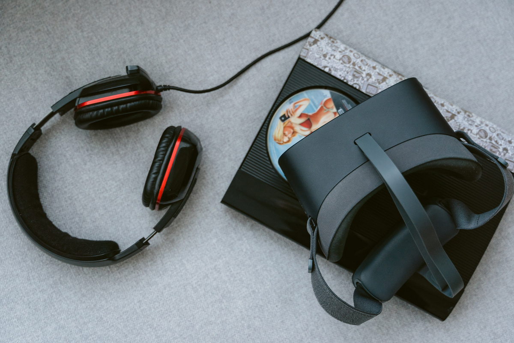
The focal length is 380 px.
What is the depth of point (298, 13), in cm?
53.5
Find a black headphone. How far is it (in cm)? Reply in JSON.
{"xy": [97, 116], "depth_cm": 44.1}
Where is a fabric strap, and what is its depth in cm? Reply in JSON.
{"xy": [332, 299], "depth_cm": 37.6}
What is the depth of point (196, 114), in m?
0.521
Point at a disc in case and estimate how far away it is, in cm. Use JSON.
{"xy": [302, 118], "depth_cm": 48.7}
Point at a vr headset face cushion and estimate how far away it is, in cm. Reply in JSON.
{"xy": [371, 183], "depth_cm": 35.9}
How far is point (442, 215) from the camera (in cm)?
41.3
